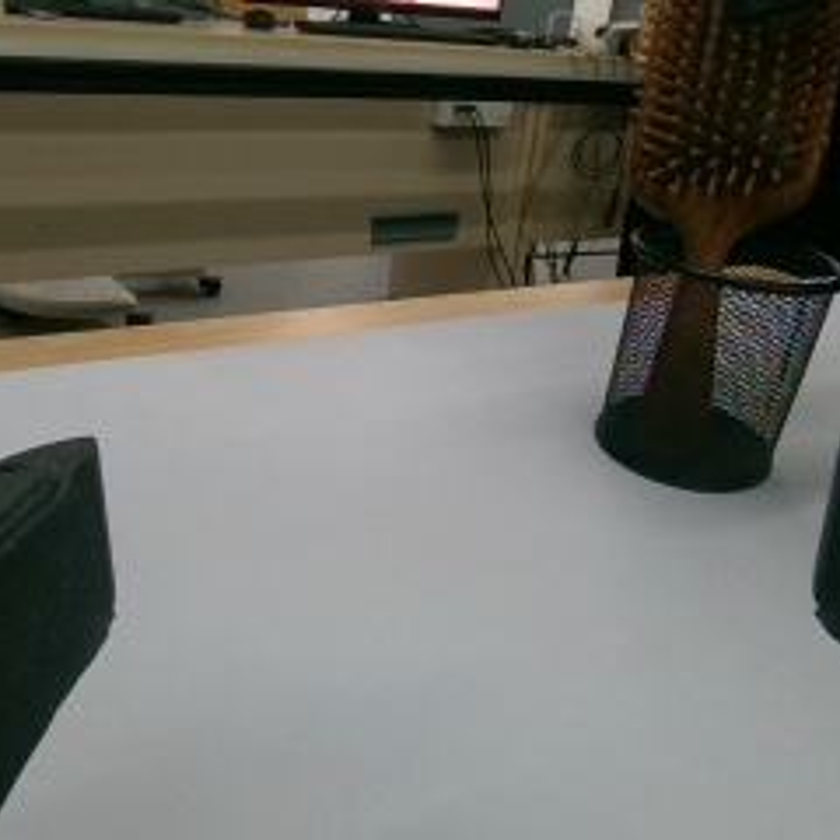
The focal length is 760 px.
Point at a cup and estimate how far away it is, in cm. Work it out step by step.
Position in the image: (719, 334)
Edges: (622, 343), (800, 377)
Apparent size = √((800 - 622)² + (377 - 343)²) = 181 px
Real size ≈ 7.4 cm
Depth = focal length · real size / apparent size = 760 · 7.4 / 181 = 31.1 cm
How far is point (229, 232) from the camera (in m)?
1.486
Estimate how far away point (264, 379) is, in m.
0.406
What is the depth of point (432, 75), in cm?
118.3
